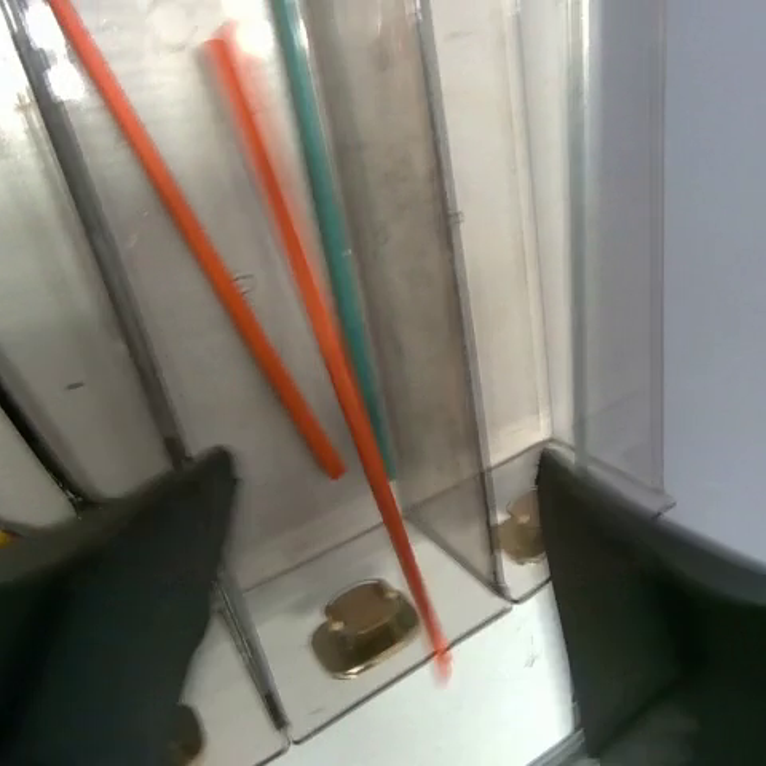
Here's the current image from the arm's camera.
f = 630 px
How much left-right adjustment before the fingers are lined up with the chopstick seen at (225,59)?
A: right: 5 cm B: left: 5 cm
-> B
